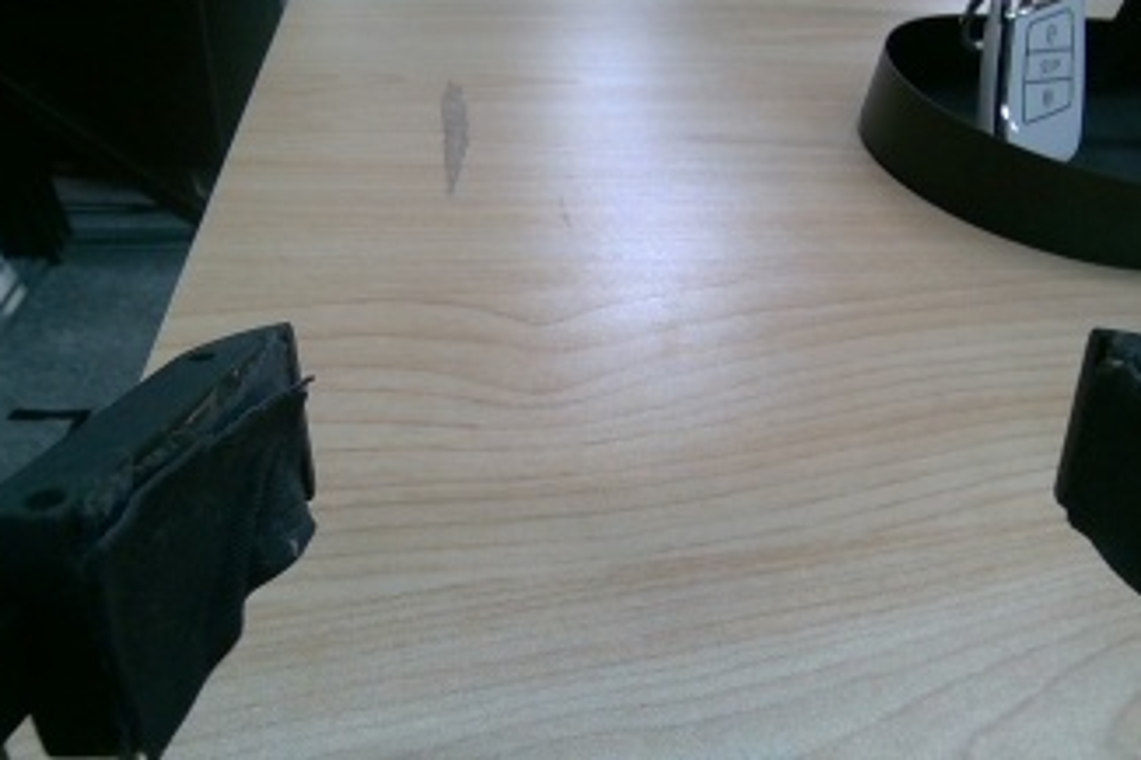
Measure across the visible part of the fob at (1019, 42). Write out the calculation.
Actual size ≈ 3.8 cm
Endpoints: (981, 42), (1083, 42)
Apparent size = 1083 - 981 = 102 px
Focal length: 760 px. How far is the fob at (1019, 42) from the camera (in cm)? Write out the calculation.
Distance = focal length · actual size / apparent size = 760 · 3.8 / 102 = 28.3 cm
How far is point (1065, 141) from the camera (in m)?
0.28
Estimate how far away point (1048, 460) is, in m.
0.18
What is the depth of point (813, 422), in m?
0.18
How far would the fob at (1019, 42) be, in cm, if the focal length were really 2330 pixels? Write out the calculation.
Distance = focal length · actual size / apparent size = 2330 · 3.8 / 102 = 86.8 cm
